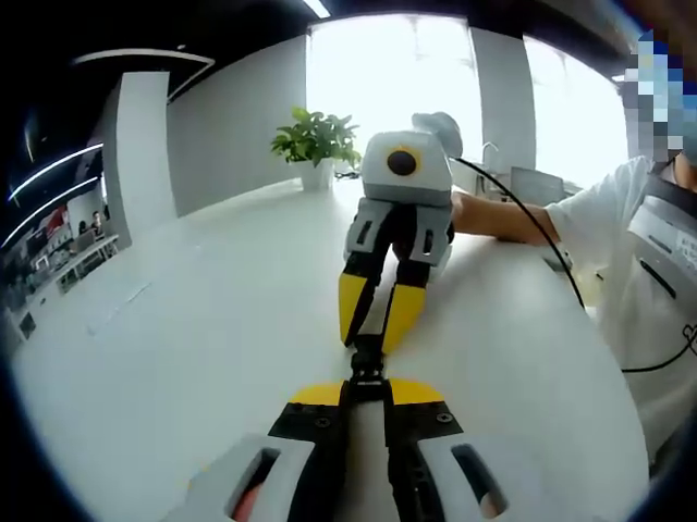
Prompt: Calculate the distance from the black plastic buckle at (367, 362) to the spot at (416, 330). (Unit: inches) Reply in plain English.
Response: Straight-line distance, the black plastic buckle at (367, 362) to the spot at (416, 330): 2.2 in.

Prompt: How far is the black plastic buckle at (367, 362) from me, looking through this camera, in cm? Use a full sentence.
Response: Looking through the camera, the black plastic buckle at (367, 362) is about 13.7 cm away.

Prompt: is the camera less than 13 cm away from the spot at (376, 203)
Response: nope

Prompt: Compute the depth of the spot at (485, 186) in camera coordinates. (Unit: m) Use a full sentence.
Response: From the viewpoint of this photo, the spot at (485, 186) is 1.697 m away.

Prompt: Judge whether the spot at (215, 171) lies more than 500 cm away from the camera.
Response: nope

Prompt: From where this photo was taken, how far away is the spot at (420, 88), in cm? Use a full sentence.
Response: The estimated depth of the spot at (420, 88) from the camera is 157.4 cm.

